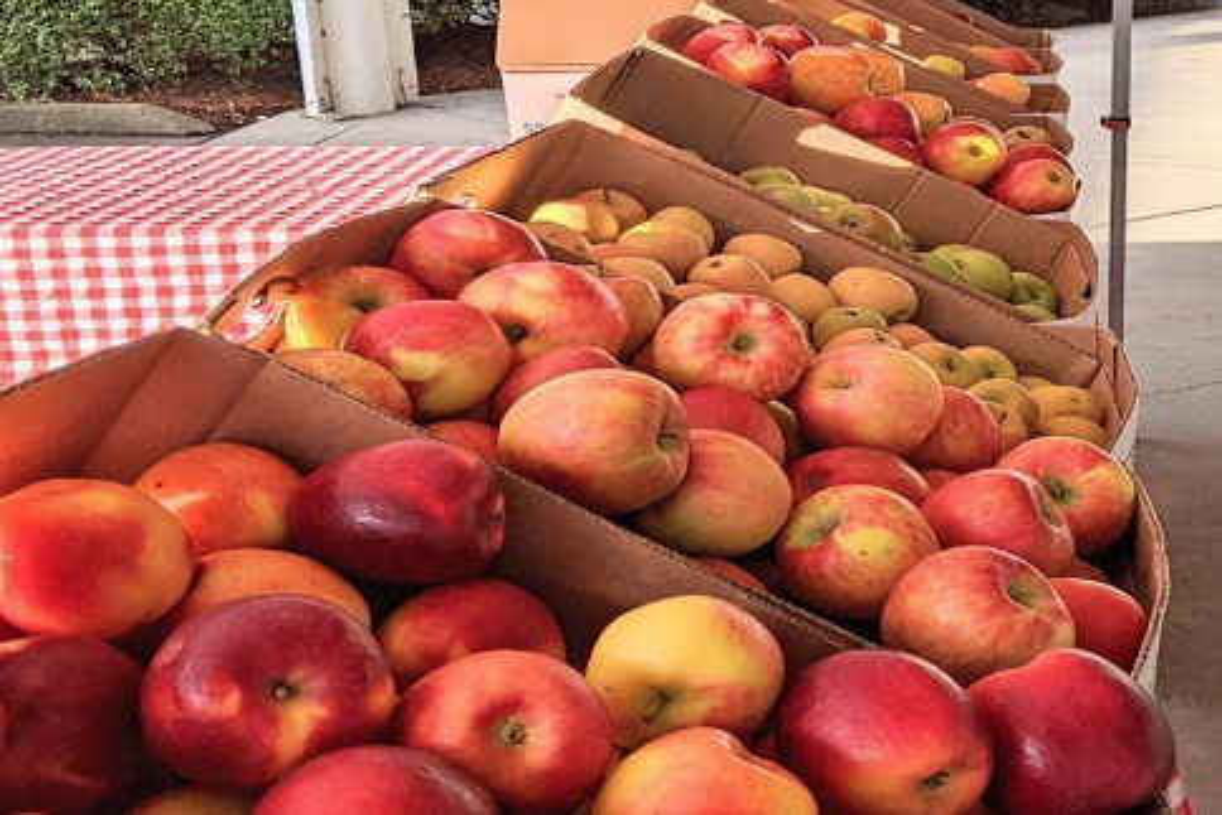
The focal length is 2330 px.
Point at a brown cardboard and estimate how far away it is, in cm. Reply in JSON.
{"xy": [824, 165], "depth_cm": 176.9}
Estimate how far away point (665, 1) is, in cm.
217.5
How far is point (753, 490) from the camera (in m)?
1.16
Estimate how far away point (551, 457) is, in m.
1.14
